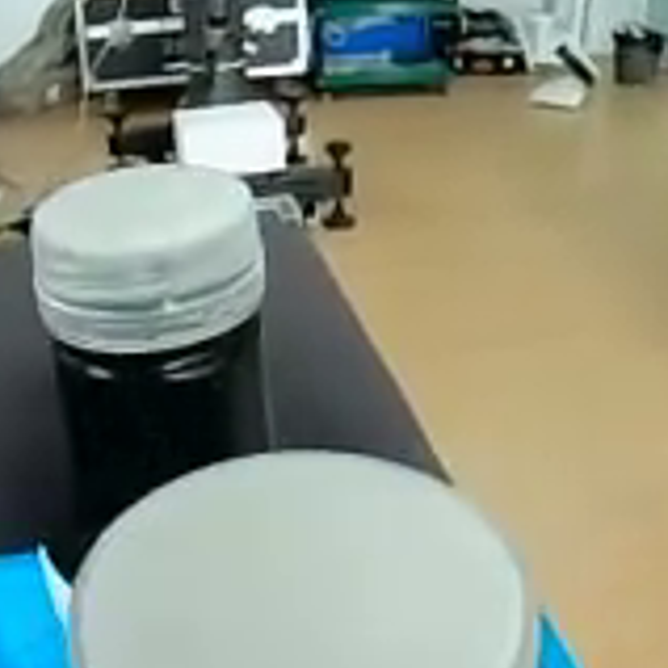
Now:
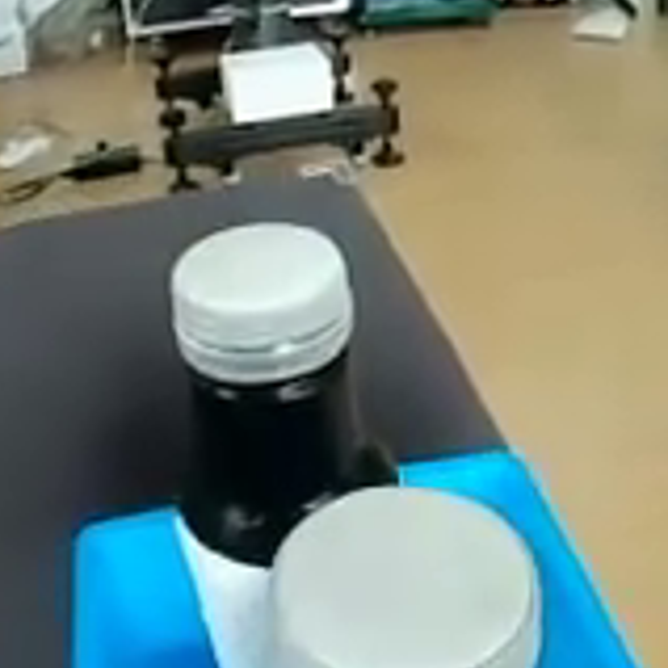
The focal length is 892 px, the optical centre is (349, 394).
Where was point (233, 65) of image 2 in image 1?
[186, 121]
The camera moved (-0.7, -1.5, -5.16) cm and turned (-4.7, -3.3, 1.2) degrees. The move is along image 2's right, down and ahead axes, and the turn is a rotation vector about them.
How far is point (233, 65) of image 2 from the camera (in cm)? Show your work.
In image 1: (186, 121)
Lens distortion: too large to triangulate
Estimated depth ≈ 234.4 cm
